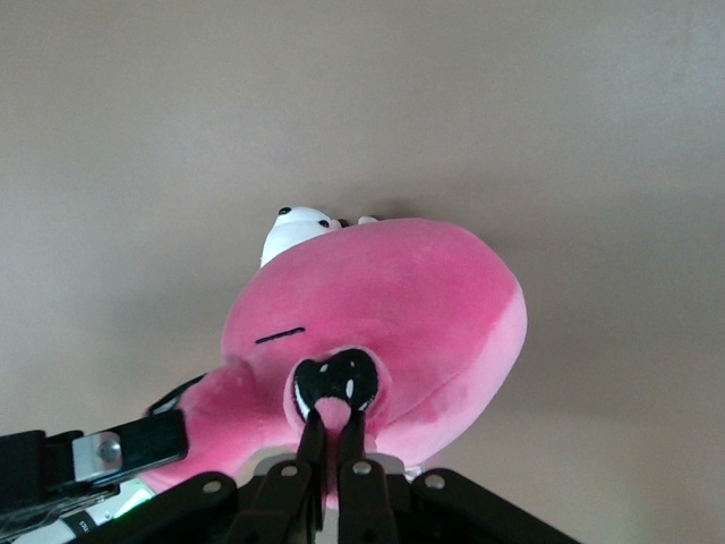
### How far is the surface at (579, 138) to the surface at (398, 400) (mm)?
395 millimetres

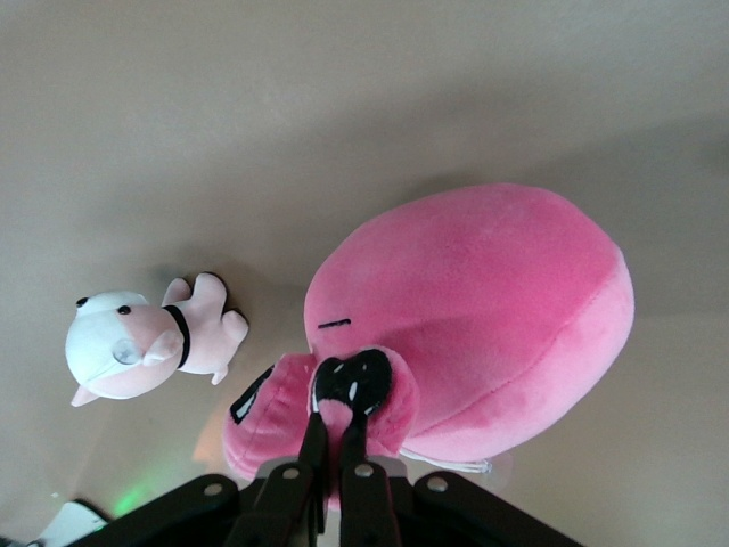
### How far is the surface at (399, 244) to the surface at (96, 127) (mm)?
466 millimetres

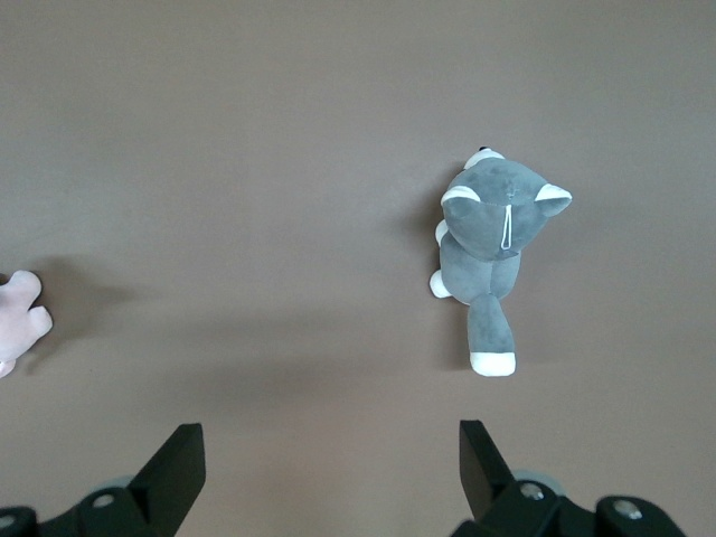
### How far is the surface at (205, 105) to the surface at (498, 402) (mm)?
593 millimetres

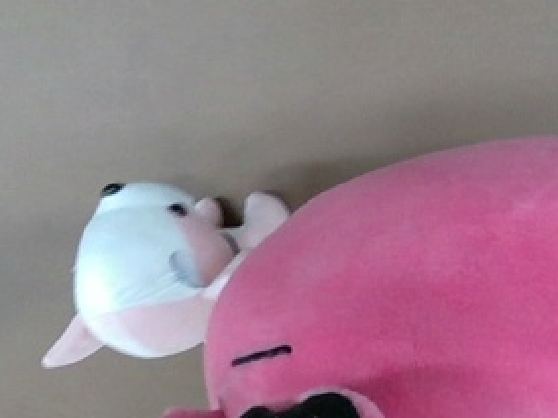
### How far is the surface at (103, 258) to the surface at (325, 364) (mm)?
299 millimetres

